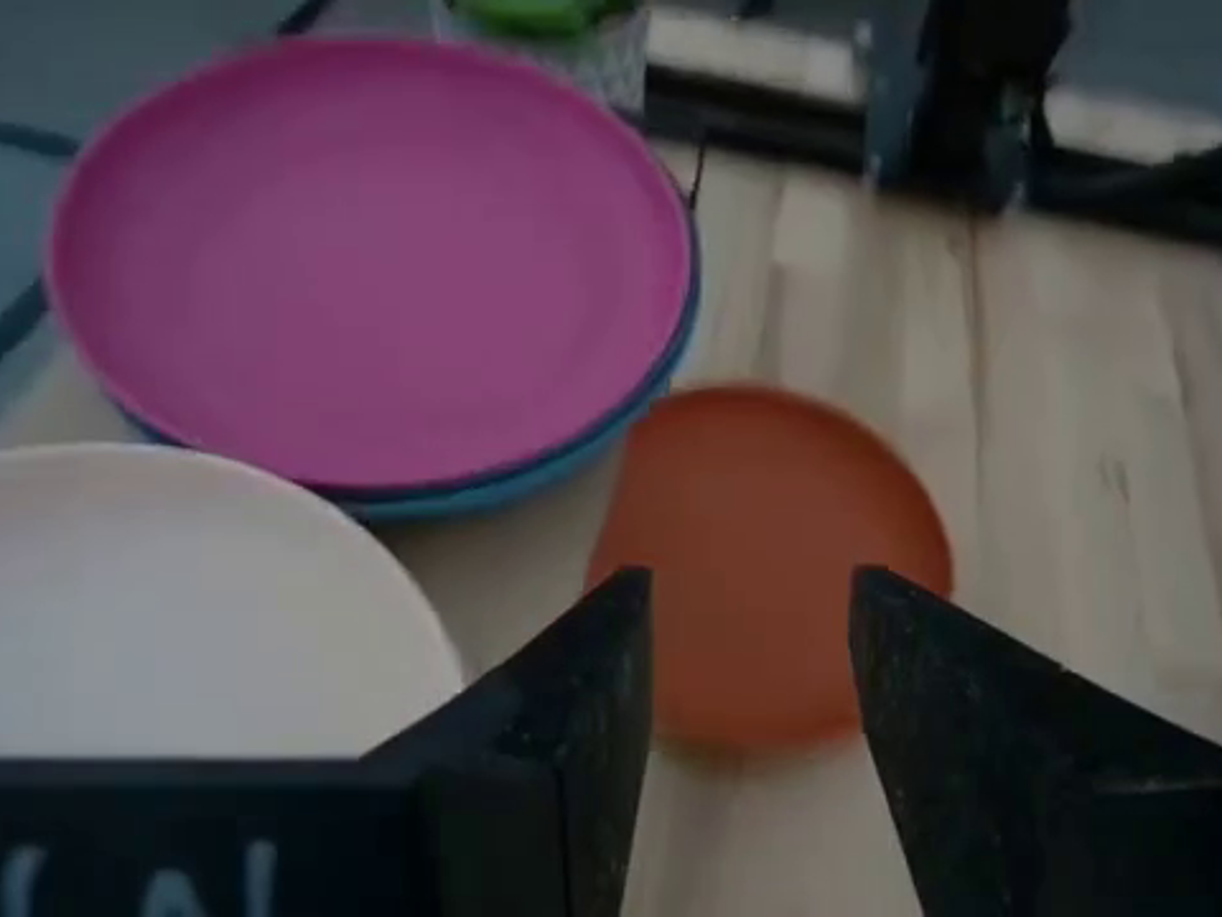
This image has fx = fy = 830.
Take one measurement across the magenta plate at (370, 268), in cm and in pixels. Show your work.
True size ≈ 18.8 cm
Edge pixels: (49, 264), (688, 264)
Size in pixels = 688 - 49 = 639 px
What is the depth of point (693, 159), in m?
0.64
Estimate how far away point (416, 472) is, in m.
0.22
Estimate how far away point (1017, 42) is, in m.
0.53
